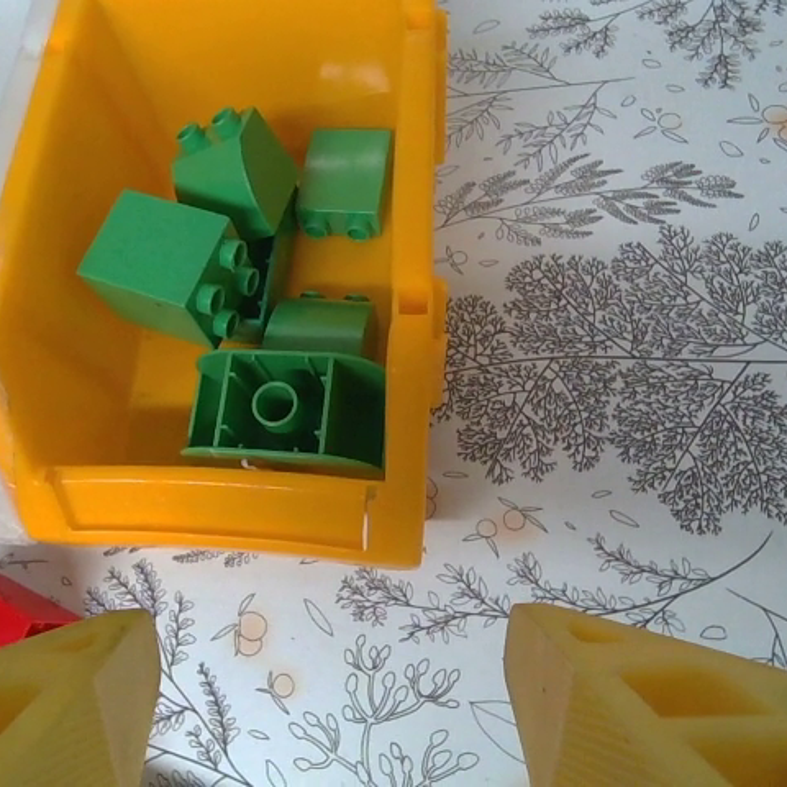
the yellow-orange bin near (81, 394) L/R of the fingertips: Left.
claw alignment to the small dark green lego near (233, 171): Left by 0.029 meters and up by 0.050 meters.
